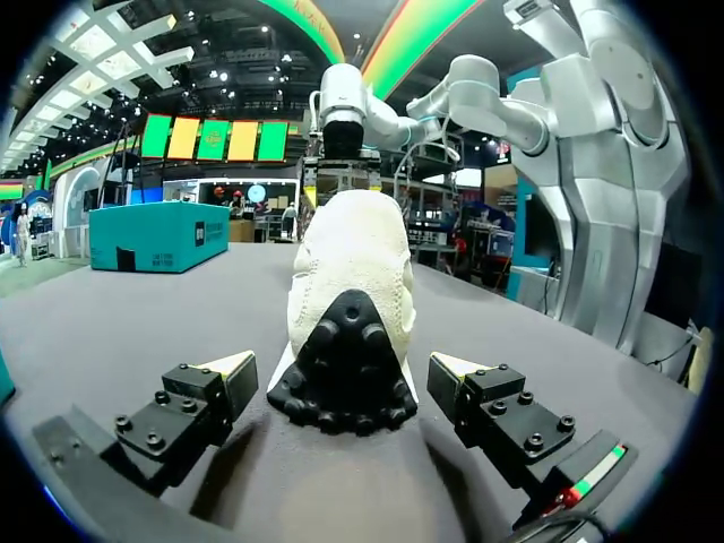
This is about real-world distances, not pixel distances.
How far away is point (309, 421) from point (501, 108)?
640 mm

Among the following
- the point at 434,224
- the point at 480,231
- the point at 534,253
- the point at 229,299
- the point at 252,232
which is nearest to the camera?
the point at 229,299

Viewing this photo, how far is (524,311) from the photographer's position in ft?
1.048

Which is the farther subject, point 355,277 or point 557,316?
point 557,316

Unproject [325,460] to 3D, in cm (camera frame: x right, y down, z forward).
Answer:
(-1.4, 9.1, 8.7)

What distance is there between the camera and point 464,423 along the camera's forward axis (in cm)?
6.3

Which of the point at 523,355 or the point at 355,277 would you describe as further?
the point at 523,355

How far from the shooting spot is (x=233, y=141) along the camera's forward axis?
431.7 centimetres

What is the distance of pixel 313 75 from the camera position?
393.3cm

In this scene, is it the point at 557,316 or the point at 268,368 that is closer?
the point at 268,368

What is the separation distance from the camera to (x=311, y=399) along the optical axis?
10.9 centimetres

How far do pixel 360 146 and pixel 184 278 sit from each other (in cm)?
38.8

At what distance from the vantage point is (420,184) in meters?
2.546

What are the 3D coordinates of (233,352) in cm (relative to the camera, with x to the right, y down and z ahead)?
(-10.0, 6.8, 17.3)

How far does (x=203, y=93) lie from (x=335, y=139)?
6243mm

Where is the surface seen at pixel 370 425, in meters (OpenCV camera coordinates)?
(0.009, 0.081, 0.106)

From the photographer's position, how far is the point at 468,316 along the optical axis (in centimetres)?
29.7

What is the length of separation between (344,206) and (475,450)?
145 mm

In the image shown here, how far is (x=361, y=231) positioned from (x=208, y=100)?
661.7 centimetres

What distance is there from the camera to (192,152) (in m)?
3.980

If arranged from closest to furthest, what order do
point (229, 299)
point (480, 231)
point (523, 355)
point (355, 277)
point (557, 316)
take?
point (355, 277) → point (523, 355) → point (229, 299) → point (557, 316) → point (480, 231)

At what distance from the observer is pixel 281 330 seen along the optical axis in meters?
0.224

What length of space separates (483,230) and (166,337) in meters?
4.836
